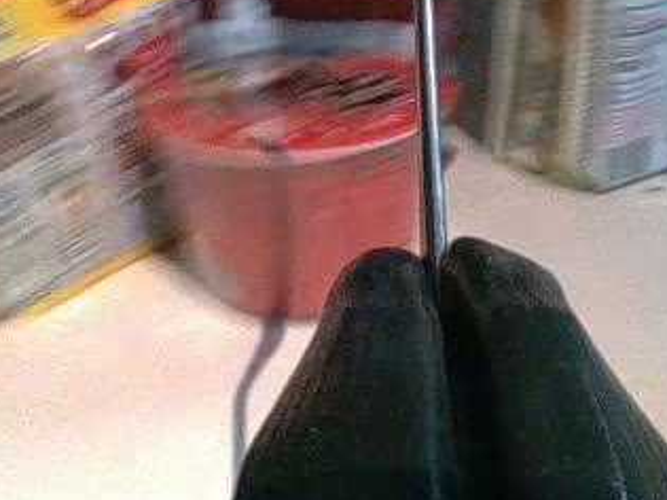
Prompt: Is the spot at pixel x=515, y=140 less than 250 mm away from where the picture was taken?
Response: no

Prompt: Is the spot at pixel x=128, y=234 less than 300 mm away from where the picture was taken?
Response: no

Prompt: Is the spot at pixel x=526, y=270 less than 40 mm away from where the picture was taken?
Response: no

